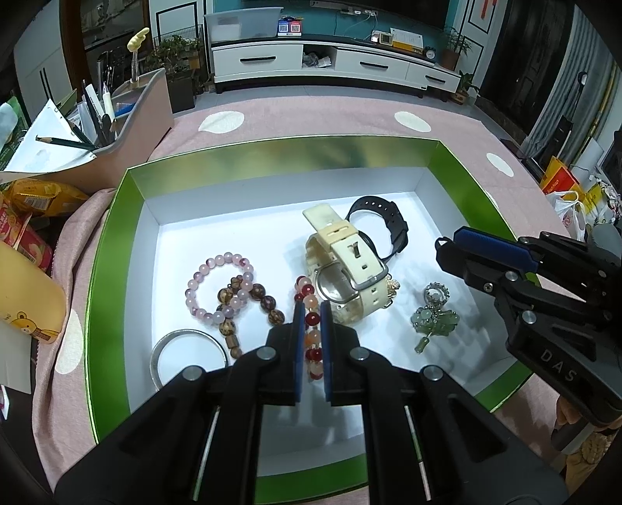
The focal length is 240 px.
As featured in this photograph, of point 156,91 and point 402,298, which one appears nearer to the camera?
point 402,298

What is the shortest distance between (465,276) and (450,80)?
7.706 ft

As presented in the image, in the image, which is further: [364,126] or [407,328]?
[364,126]

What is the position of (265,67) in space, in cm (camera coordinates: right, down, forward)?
(-30.8, -121.7, 127.2)

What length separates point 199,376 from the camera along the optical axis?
0.064 m

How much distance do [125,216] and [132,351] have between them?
93 millimetres

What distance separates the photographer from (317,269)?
6.72 inches

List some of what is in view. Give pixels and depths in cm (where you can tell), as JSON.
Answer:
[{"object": "green jade pendant", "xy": [434, 323], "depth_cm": 15.8}, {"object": "yellow bottle", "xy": [23, 295]}, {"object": "red bead bracelet", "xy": [311, 323]}, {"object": "white TV cabinet", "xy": [334, 62], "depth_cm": 132.7}, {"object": "green box", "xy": [109, 272], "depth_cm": 10.5}, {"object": "pink bead bracelet", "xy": [218, 284]}]

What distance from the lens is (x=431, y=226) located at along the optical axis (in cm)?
22.4

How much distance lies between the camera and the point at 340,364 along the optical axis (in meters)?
0.076

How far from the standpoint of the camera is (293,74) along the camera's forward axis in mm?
1359

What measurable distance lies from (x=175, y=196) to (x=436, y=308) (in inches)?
9.10

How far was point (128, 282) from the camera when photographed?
12.7 centimetres

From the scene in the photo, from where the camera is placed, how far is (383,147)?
0.615ft

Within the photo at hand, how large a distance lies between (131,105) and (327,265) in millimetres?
337

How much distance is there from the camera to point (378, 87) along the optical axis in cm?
155.7

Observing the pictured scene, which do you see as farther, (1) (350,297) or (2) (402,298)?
(2) (402,298)

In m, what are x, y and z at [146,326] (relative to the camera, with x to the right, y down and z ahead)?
(-0.121, 0.058, 0.138)
